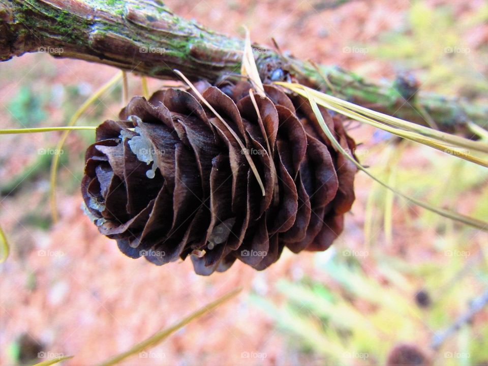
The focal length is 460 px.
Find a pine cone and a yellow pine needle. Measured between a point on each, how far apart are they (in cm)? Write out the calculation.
Pine cone: at (215, 181), depth ≈ 4.3 cm
Yellow pine needle: at (65, 136), depth ≈ 5.8 cm
Difference in the image plane ≈ 2.1 cm
Depth difference = 5.8 - 4.3 = 1.5 cm
Straight-line distance = √(difference in the image plane² + depth difference²) = √(2.1² + 1.5²) = 2.6 cm
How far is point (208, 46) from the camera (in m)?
0.052
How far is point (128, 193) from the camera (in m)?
0.043
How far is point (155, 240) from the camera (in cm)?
4.5
